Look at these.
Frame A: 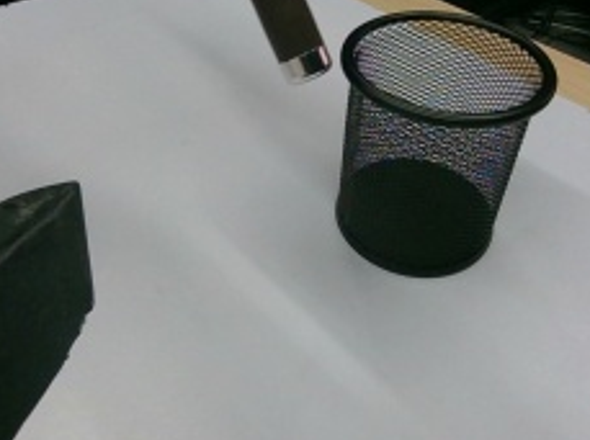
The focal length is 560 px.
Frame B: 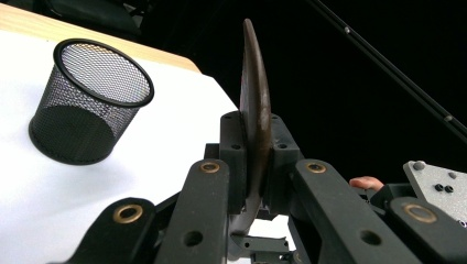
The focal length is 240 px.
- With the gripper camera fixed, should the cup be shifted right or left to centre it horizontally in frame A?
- left
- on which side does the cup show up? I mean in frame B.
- left
